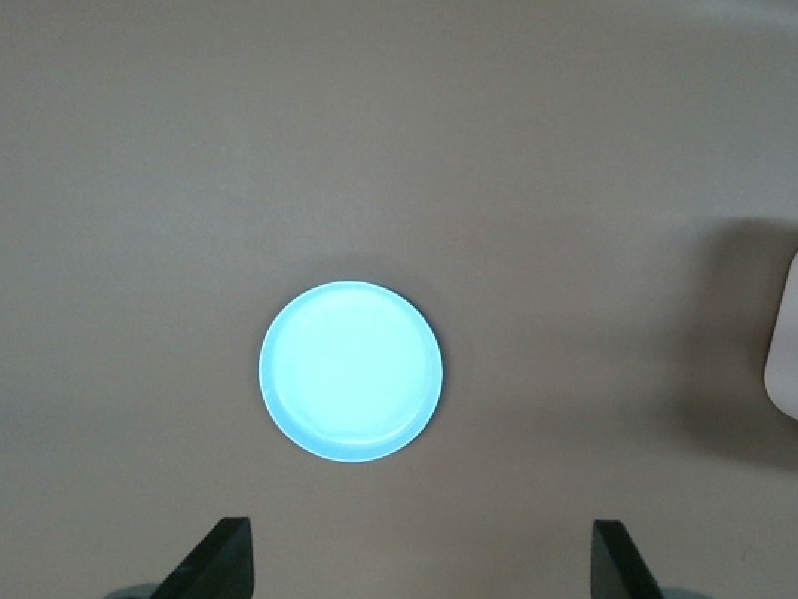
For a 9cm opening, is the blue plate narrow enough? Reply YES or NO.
NO
